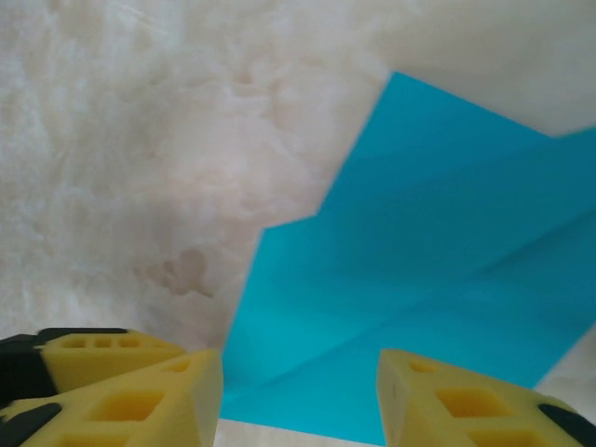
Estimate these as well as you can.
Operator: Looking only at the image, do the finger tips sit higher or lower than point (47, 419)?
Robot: Higher
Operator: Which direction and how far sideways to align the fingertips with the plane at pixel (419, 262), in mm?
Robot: Right: 42mm
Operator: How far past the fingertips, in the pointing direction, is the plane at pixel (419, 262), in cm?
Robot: 4.2cm
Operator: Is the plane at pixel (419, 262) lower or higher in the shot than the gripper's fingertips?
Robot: Higher
